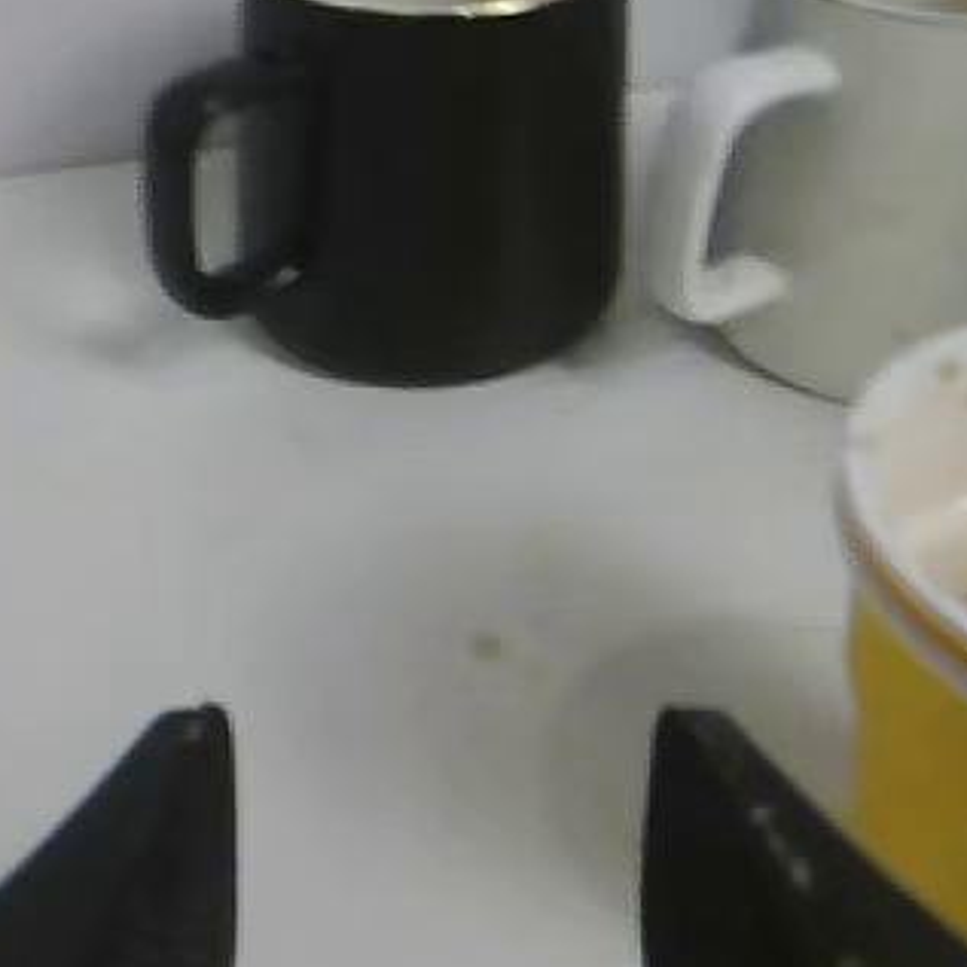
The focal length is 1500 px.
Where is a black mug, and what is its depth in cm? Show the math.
Location: (425, 86)
Edge pixels: (147, 131), (620, 131)
Size in the image = 620 - 147 = 473 px
Actual size ≈ 10.1 cm
Depth = focal length * actual size / size in the image = 1500 * 10.1 / 473 = 32.0 cm
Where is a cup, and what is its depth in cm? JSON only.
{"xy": [922, 163], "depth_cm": 28.9}
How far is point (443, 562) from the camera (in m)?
0.283
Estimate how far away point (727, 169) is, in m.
0.314
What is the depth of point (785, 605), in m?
0.272
